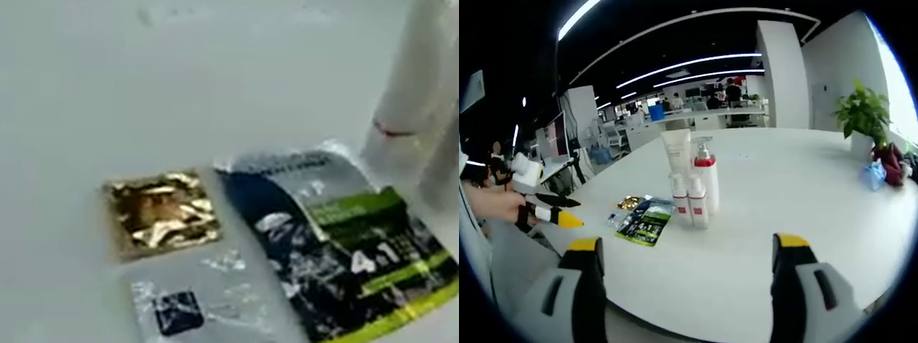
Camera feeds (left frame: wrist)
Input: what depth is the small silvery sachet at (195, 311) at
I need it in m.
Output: 0.205 metres
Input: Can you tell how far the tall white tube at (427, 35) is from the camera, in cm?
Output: 25.2 centimetres
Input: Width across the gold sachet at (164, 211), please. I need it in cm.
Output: 6.2 centimetres
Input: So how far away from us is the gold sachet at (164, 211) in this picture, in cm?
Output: 25.5 centimetres
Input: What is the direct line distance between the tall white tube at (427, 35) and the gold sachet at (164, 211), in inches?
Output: 7.9 inches
